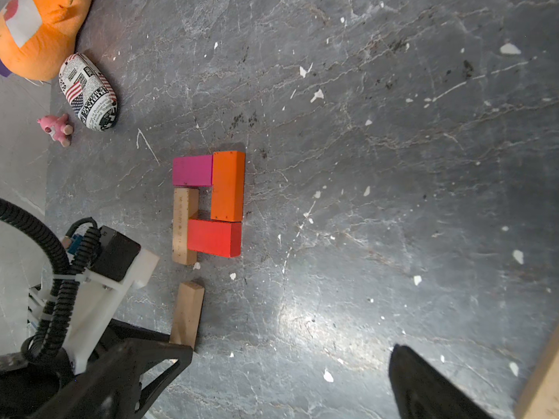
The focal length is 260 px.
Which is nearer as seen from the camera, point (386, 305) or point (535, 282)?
point (535, 282)

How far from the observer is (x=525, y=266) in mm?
147

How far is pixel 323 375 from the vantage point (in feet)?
0.68

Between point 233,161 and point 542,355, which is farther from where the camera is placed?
point 233,161

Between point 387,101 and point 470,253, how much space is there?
0.10m

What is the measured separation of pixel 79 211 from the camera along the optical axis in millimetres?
438

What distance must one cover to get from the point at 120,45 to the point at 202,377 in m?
0.42

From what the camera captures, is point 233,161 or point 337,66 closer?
point 337,66

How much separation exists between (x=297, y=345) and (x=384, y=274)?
91mm

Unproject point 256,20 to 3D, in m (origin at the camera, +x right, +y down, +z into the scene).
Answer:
(-0.022, -0.161, 0.238)

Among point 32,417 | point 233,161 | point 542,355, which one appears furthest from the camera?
point 233,161

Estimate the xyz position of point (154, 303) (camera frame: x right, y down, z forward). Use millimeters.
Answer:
(-158, 110, 322)

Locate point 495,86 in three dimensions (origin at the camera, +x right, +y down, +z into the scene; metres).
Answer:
(0.120, -0.064, 0.153)

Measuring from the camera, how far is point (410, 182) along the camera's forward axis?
0.573 ft

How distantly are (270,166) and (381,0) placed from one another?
0.444 feet

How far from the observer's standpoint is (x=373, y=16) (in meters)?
0.18

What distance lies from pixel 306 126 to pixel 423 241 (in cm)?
11.5

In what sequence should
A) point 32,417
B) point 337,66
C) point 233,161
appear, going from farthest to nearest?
point 233,161 > point 337,66 > point 32,417

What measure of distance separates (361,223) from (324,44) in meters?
0.13

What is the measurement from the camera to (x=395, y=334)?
0.18 meters

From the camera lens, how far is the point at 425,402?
7.8 centimetres

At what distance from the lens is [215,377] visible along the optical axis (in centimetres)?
26.6

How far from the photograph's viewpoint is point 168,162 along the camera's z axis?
30.6cm
